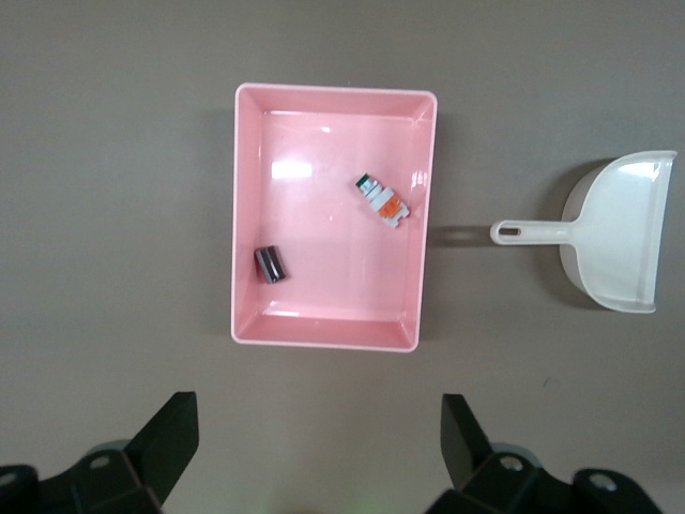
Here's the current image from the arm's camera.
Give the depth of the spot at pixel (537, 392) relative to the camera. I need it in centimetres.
64.6 centimetres

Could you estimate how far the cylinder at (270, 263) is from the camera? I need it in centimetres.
59.1 centimetres

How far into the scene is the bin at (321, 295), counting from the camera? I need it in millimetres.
622 millimetres

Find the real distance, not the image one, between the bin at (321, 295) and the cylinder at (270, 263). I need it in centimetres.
9.1 centimetres

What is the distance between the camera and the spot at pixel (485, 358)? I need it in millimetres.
638 millimetres

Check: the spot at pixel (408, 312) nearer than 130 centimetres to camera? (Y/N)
Y

